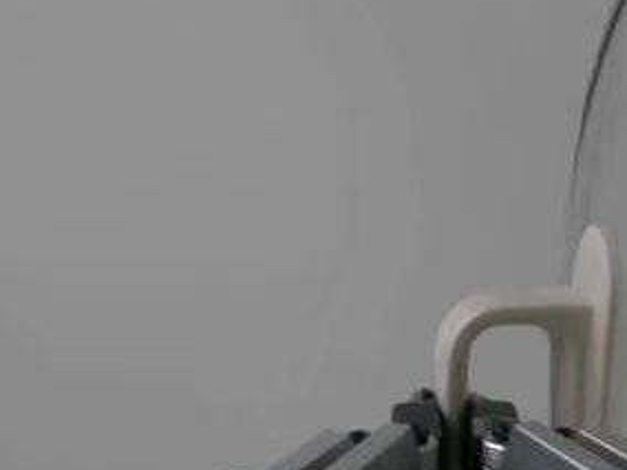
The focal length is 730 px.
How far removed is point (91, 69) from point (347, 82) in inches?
9.64

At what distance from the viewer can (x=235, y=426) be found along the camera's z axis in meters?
0.691

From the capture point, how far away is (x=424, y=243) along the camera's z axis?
2.092 feet

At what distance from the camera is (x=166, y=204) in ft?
2.284

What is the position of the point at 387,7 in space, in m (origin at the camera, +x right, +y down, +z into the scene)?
(0.067, -0.199, 0.637)

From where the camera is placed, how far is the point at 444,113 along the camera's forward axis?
0.627 metres

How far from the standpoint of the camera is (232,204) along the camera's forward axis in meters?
0.678

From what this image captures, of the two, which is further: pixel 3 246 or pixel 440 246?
pixel 3 246

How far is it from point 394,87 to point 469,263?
0.553 ft

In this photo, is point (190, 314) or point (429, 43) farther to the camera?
point (190, 314)

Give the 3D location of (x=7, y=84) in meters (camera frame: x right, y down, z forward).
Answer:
(-0.292, -0.145, 0.748)

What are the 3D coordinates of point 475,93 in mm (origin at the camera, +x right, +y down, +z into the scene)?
(142, -122, 620)

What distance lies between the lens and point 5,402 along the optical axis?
30.34 inches

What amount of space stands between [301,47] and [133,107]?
16.7cm

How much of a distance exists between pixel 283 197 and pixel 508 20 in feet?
0.820

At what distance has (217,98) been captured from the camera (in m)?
0.681

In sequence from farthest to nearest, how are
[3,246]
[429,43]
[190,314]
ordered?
[3,246], [190,314], [429,43]

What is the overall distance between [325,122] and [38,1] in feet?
1.008

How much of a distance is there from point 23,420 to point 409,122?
1.593 feet

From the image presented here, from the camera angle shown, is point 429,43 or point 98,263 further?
point 98,263

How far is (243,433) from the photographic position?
68.9cm

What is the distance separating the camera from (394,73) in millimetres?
639

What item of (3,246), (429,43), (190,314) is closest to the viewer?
(429,43)
